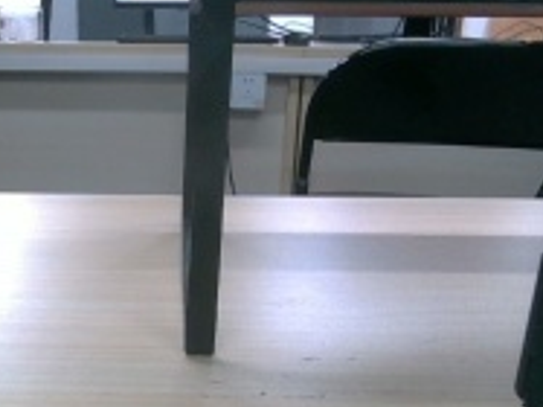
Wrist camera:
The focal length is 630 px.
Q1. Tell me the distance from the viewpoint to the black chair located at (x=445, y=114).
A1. 104.6 cm.

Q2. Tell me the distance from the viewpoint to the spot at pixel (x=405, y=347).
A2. 28.8 cm.

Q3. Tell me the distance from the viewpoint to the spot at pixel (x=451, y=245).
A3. 42.7 cm.

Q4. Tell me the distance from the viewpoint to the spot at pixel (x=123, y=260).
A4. 36.5 cm.

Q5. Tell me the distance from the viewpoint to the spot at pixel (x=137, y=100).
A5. 146.6 cm.

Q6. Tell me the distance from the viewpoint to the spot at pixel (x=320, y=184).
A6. 151.9 cm.

